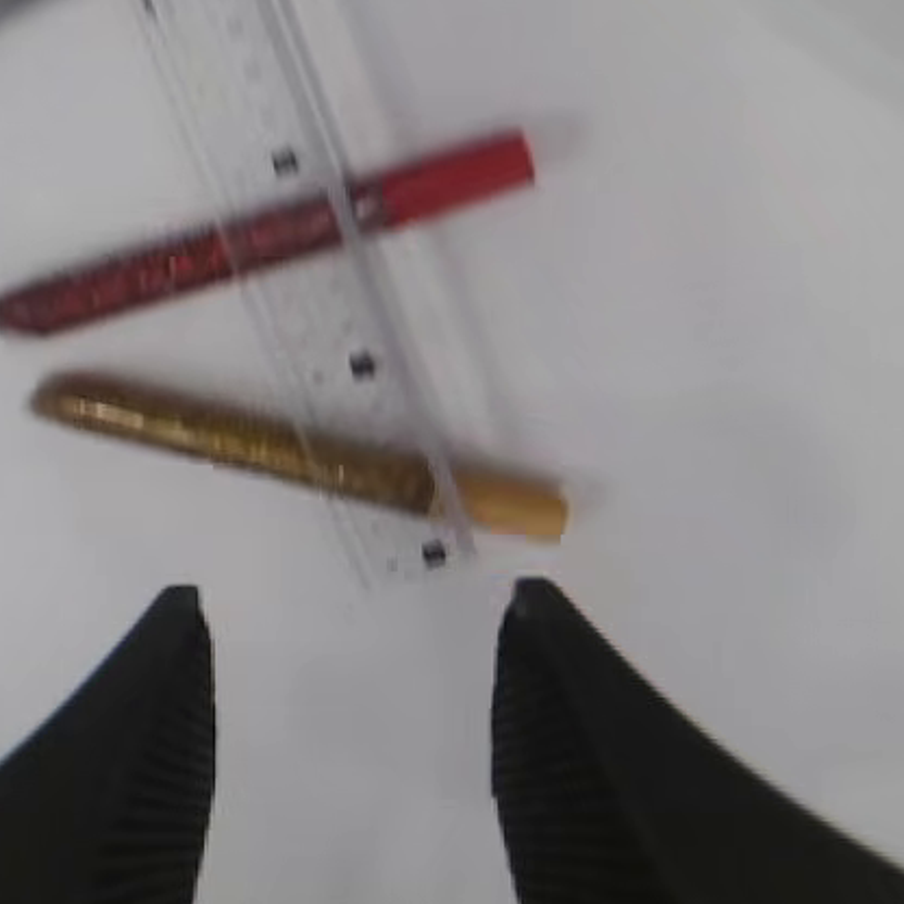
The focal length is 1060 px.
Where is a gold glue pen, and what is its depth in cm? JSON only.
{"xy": [290, 450], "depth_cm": 25.2}
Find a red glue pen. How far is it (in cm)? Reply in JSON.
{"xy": [268, 235], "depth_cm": 24.0}
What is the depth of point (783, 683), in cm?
27.2
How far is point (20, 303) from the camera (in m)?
0.249
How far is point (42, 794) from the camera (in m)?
0.077
